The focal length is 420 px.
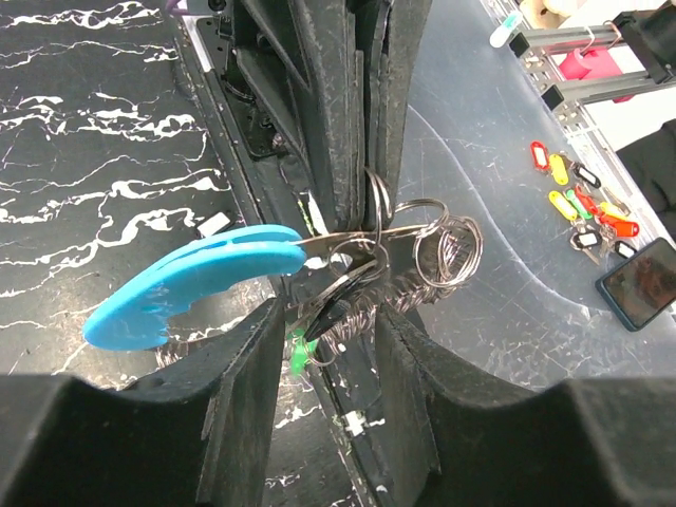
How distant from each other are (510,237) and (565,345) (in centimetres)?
14.6

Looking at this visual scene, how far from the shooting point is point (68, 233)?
36.3 cm

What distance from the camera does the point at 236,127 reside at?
0.456 meters

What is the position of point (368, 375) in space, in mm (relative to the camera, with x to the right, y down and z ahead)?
(37, 116, 402)

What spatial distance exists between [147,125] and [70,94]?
0.079m

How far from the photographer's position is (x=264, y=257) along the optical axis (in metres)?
0.111

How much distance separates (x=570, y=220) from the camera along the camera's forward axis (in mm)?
569

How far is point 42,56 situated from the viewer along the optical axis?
16.48 inches

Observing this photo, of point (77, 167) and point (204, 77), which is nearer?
point (77, 167)

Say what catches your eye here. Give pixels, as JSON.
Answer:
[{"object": "thin silvery wire keyring", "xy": [443, 255]}]

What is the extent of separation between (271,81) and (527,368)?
1.460ft

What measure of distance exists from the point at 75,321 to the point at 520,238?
1.640 ft

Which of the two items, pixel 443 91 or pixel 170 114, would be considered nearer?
pixel 170 114

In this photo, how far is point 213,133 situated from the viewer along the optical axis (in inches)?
17.53

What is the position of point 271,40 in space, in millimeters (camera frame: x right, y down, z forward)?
(-16, -61, 116)

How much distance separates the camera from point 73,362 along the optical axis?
1.079 feet

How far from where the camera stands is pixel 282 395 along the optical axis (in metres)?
0.369

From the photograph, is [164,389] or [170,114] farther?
[170,114]
